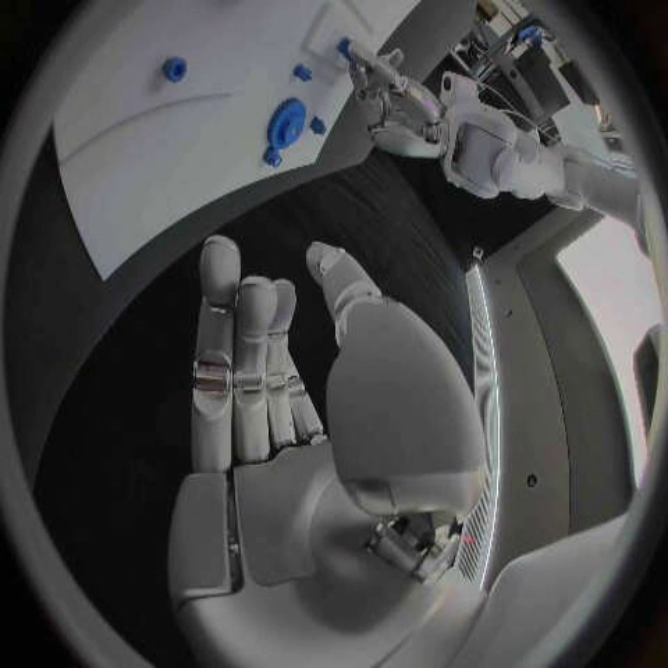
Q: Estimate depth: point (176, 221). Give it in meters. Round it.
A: 0.16 meters
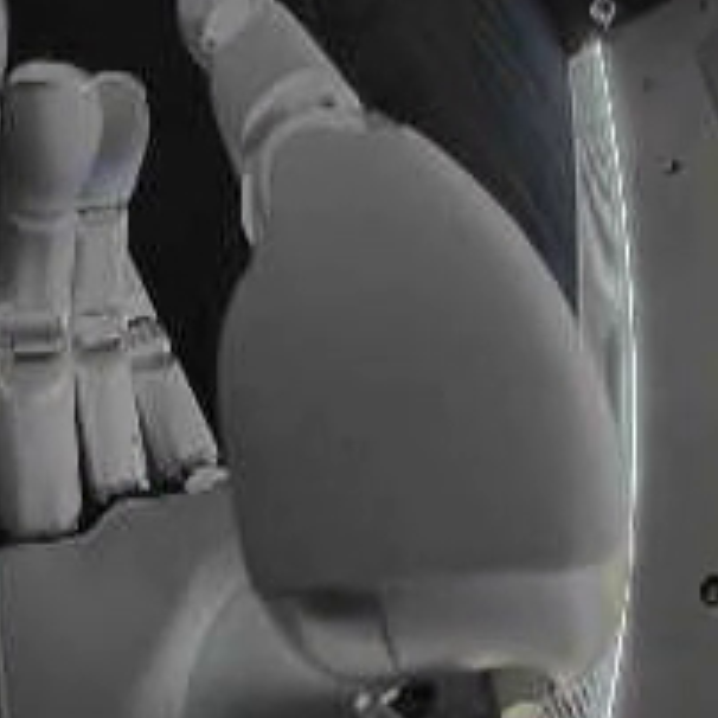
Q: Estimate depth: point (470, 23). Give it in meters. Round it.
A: 1.58 meters
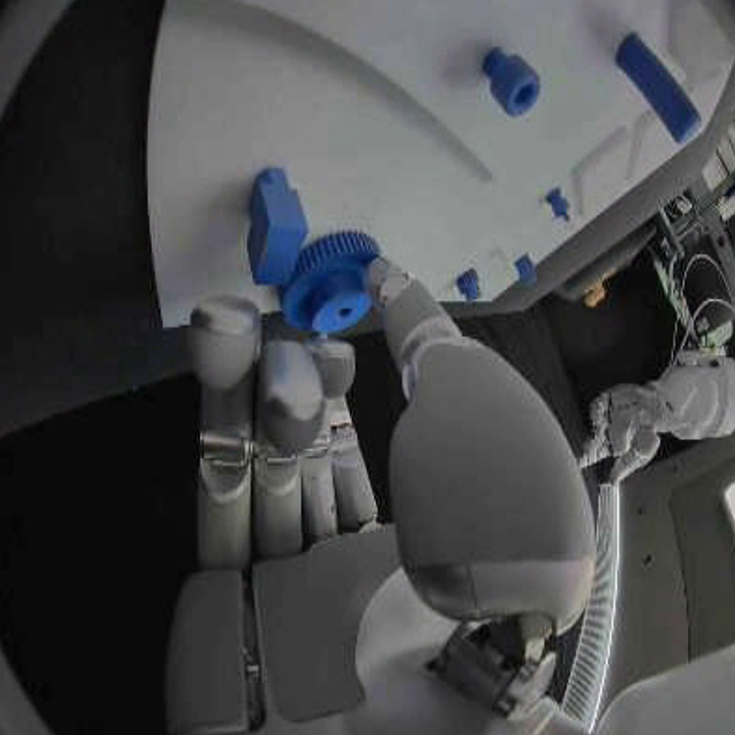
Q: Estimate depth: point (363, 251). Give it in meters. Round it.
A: 0.12 meters
